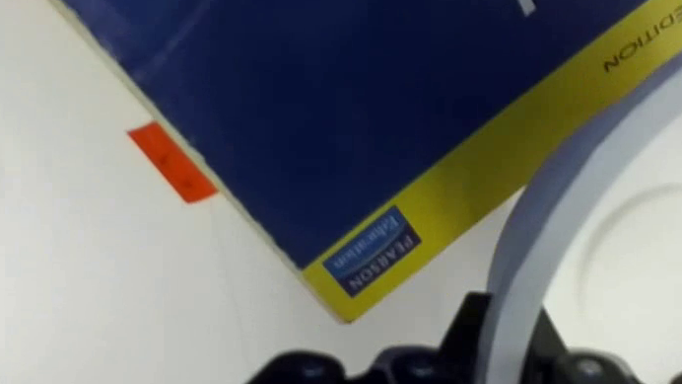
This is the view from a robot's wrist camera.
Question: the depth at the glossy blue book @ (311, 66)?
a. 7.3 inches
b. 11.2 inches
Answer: a

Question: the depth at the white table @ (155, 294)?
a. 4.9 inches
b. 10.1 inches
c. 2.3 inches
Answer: b

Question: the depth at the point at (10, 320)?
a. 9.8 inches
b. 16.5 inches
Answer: a

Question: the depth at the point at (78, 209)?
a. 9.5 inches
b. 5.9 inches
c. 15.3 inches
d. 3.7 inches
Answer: a

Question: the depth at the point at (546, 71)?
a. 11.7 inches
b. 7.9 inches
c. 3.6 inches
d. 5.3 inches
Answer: b

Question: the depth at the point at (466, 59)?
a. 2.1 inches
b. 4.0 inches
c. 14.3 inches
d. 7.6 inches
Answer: d

